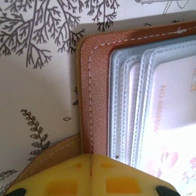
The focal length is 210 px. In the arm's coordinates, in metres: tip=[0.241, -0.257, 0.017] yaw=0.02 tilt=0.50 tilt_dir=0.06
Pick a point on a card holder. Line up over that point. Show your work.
Card holder: at (98, 93)
Spot straight below the gripper: (85, 157)
Gap right in the image ≈ 0.003 m
Gap up in the image ≈ 0.035 m
Image right, in the arm's axes = (cos(yaw), sin(yaw)) = (cos(0.02), sin(0.02)) = (1.000, 0.020)
Image up, in the arm's axes = (-sin(yaw), cos(yaw)) = (-0.020, 1.000)
Move = gap right · image right + gap up · image up = 0.003 · (1.000, 0.020) + 0.035 · (-0.020, 1.000) = (0.002, 0.035) m
Goal = tip + move = (0.241, -0.257) + (0.002, 0.035) = (0.243, -0.222) m
Length of the move = √(0.002² + 0.035²) = 0.035 m
Lined up to begin with (within 0.02 m)? 0.035 ≥ 0.02, so no
